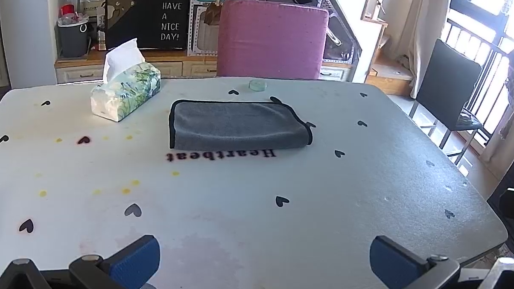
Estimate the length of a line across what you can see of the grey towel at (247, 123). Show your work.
Real size ≈ 29.7 cm
Edges: (169, 126), (304, 122)
Apparent size = √((304 - 169)² + (126 - 122)²) = 135 px
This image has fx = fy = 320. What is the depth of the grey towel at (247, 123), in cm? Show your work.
Distance = focal length · real size / apparent size = 320 · 29.7 / 135 = 70.4 cm
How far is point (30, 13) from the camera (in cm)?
157.1
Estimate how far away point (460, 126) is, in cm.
172.8
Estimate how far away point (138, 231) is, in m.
0.455
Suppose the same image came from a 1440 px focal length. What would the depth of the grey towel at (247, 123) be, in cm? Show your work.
Distance = focal length · real size / apparent size = 1440 · 29.7 / 135 = 316.8 cm
